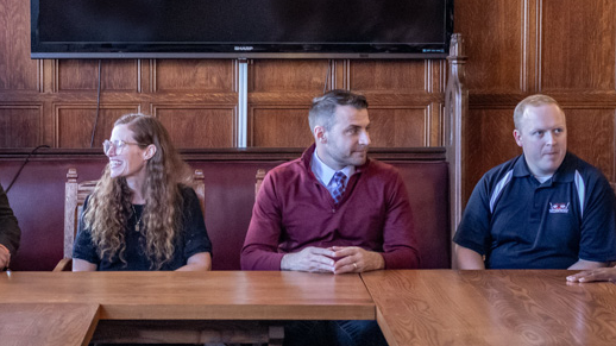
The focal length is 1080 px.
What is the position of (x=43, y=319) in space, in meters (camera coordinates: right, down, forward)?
(-0.66, 0.36, 2.64)

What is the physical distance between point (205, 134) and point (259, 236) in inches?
69.0

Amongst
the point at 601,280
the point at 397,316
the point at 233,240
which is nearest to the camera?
the point at 397,316

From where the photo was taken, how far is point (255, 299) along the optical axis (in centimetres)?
291

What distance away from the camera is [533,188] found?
3941mm

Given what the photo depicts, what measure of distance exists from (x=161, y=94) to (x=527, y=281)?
2.69m

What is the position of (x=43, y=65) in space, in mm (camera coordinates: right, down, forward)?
(-1348, -545, 5455)

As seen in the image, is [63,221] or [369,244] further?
[63,221]

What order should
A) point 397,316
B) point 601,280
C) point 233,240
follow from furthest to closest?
1. point 233,240
2. point 601,280
3. point 397,316

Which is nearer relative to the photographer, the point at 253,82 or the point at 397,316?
the point at 397,316

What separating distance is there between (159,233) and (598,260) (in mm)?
1553

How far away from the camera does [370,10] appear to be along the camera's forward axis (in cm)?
547

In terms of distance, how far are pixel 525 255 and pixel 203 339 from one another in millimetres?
1410

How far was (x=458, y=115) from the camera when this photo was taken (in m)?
5.25

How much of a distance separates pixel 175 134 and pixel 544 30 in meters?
1.95

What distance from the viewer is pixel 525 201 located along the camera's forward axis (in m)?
3.95

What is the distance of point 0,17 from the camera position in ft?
17.7

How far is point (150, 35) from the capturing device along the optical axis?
542cm

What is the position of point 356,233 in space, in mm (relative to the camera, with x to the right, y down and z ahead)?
(169, 214, 3825)

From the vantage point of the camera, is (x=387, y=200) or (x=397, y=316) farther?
(x=387, y=200)

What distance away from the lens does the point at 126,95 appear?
5.47m

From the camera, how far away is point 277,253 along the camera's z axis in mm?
3724

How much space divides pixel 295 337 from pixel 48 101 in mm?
2537
